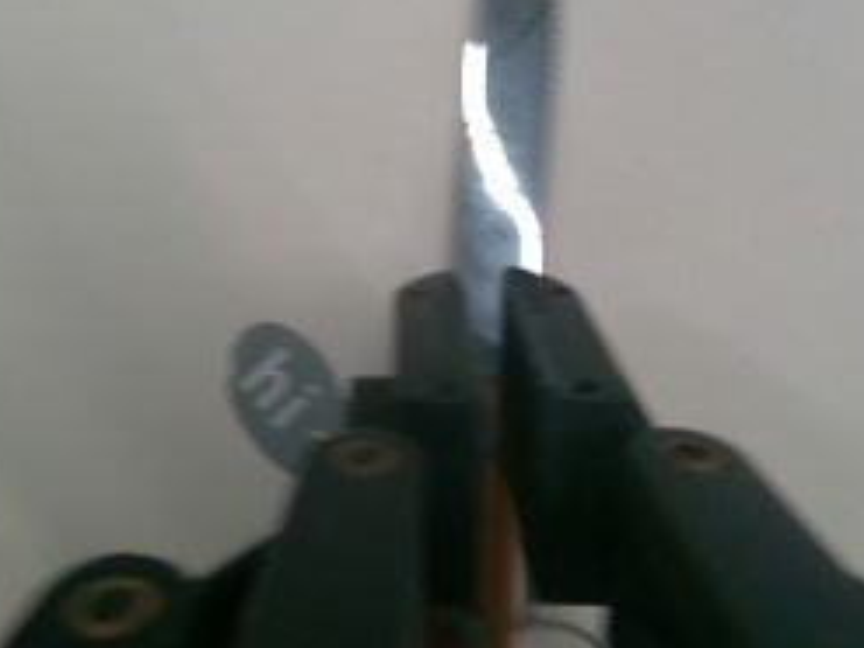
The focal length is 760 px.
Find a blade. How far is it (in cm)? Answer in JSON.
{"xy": [508, 43], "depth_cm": 14.5}
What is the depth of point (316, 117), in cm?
14.6
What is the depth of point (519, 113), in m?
0.142
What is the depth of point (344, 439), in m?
0.072
